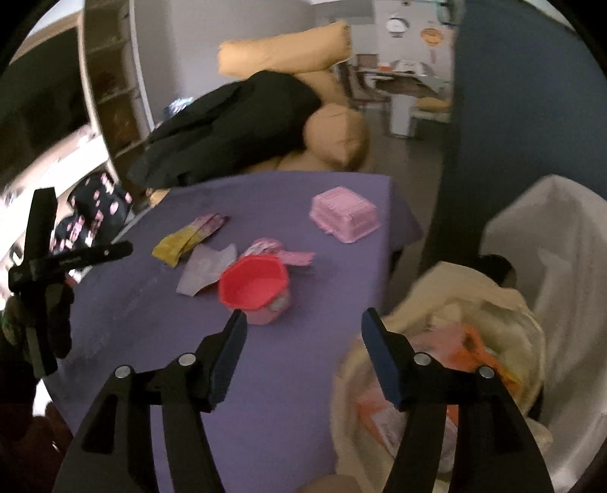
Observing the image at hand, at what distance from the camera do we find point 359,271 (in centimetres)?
24.7

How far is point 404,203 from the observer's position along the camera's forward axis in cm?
43.9

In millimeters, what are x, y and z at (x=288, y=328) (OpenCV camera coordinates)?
(-14, 66, 209)

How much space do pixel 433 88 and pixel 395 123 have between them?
72.9 centimetres

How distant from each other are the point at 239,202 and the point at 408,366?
1.318ft

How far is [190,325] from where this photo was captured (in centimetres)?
22.3

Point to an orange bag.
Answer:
(474,348)

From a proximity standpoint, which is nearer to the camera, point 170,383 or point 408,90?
point 170,383

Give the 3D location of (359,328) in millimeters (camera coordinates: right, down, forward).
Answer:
(49, 64, 196)

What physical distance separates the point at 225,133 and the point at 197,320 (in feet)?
1.753

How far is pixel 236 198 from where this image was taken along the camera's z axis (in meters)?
0.431

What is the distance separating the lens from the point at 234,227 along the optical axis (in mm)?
354

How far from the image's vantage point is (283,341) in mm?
198

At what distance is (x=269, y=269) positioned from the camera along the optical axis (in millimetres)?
240

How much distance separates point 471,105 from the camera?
0.726ft

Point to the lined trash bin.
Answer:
[504, 303]

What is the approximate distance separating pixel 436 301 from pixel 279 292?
0.434 ft

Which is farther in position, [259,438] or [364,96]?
[364,96]

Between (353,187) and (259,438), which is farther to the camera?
(353,187)
